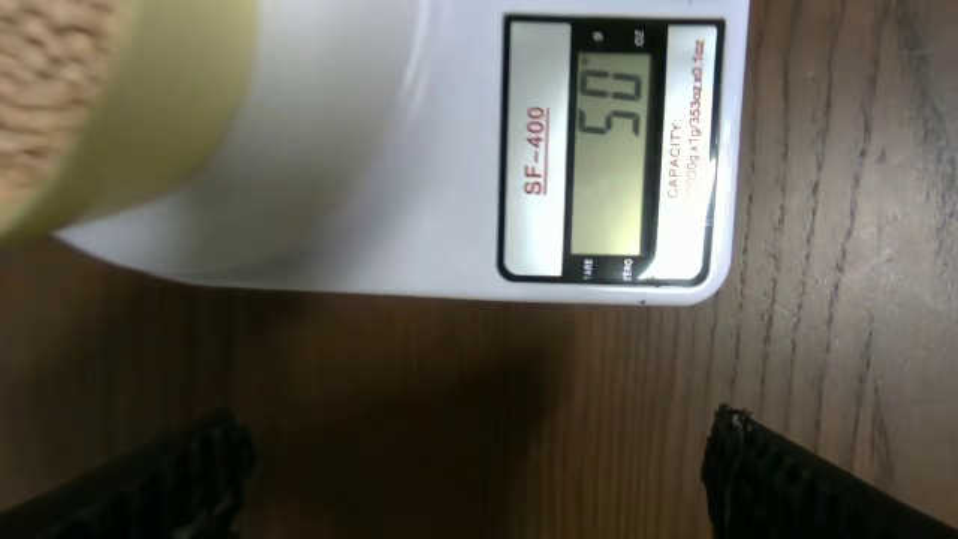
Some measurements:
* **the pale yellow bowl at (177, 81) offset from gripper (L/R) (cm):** 5.5 to the left
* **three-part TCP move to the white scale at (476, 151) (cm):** 0.1 to the left / 4.4 up / 5.7 forward
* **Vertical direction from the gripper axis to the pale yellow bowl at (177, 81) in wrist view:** up
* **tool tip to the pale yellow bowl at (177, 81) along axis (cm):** 2.4
